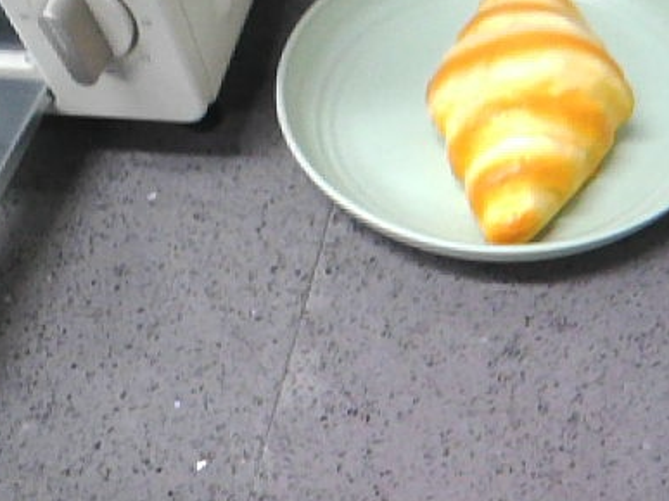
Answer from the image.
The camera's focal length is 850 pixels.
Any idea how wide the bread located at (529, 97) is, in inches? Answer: ~2.9 in.
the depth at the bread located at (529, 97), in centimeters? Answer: ~32.6 cm.
